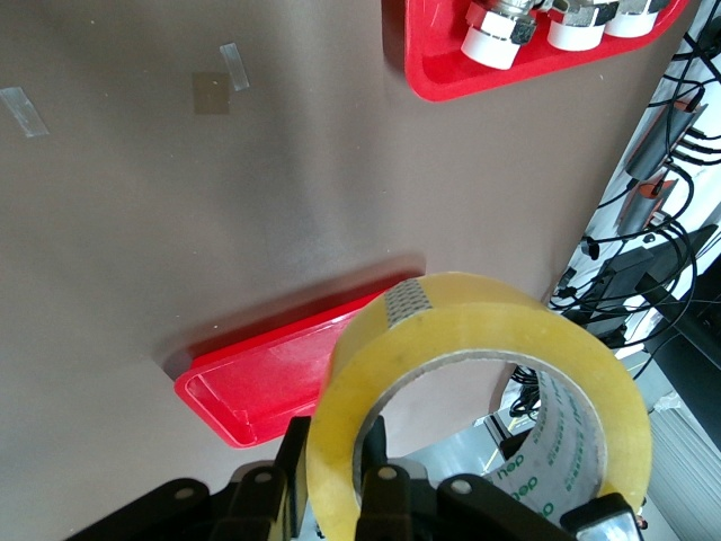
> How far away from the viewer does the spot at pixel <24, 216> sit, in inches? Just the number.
12.7
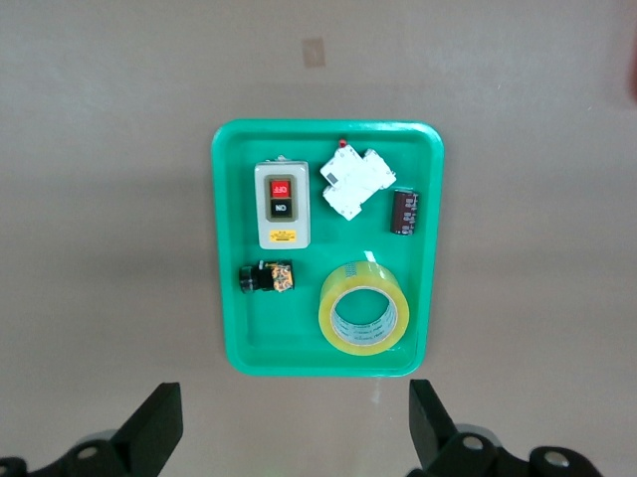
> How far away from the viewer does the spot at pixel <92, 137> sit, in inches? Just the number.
17.9
